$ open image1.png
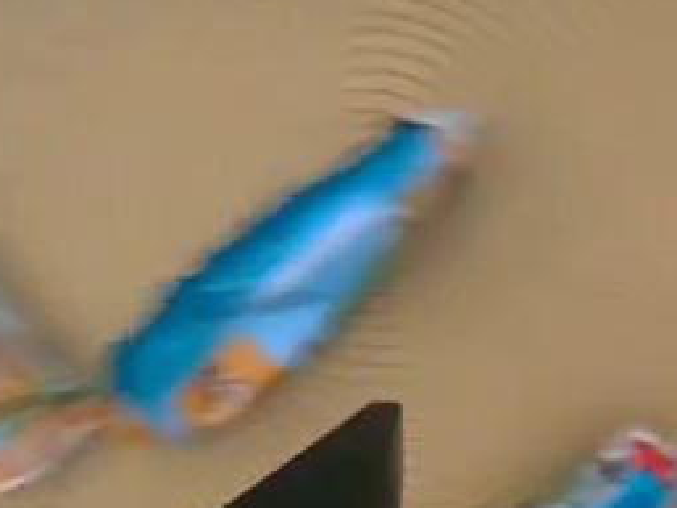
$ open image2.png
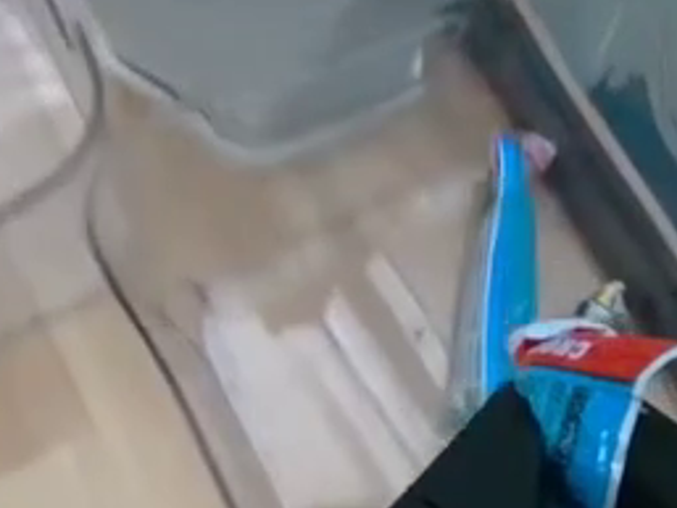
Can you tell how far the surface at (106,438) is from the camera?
30.3 centimetres
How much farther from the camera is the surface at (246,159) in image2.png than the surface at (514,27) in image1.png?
9.5 centimetres
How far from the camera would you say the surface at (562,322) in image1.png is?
23.6 centimetres
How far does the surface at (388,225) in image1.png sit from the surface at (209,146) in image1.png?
6.5 centimetres
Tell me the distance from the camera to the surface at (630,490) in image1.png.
20.6 centimetres
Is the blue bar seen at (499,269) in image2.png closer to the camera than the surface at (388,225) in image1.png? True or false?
false
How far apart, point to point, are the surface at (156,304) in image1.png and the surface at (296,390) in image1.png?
4.6 centimetres
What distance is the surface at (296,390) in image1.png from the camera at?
25.1 centimetres
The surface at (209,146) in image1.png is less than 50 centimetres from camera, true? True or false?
true
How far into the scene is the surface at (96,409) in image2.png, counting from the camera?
30.6 centimetres
